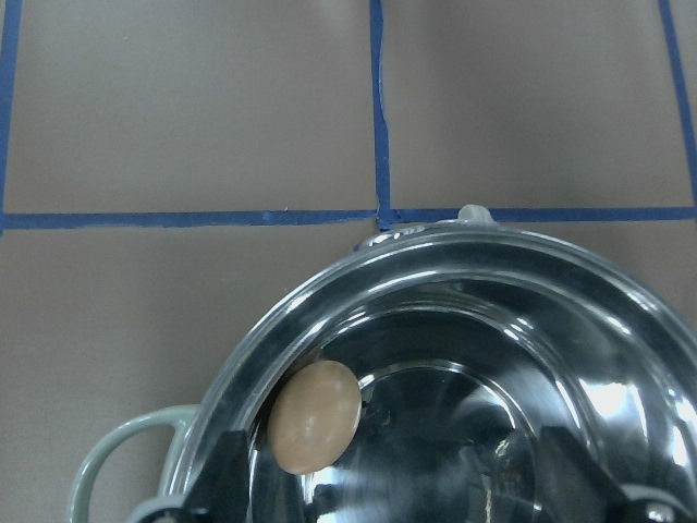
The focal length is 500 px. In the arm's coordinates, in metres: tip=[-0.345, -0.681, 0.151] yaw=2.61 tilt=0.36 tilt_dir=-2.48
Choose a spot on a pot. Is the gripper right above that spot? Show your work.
Pot: pixel (524, 373)
Going straight down, the gripper lands at: (354, 421)
Gap right in the picture ≈ 0.097 m
Gap up in the picture ≈ 0.022 m
Picture right, in the arm's axes = (cos(yaw), sin(yaw)) = (cos(2.61), sin(2.61)) = (-0.862, 0.507)
Picture up, in the arm's axes = (-sin(yaw), cos(yaw)) = (-0.507, -0.862)
Move = gap right · picture right + gap up · picture up = 0.097 · (-0.862, 0.507) + 0.022 · (-0.507, -0.862) = (-0.095, 0.030) m
New position = tip + move = (-0.345, -0.681) + (-0.095, 0.030) = (-0.440, -0.651) m
Length of the move = √((-0.095)² + 0.030²) = 0.100 m
Lined up (within 0.02 m)? 0.100 ≥ 0.02, so no
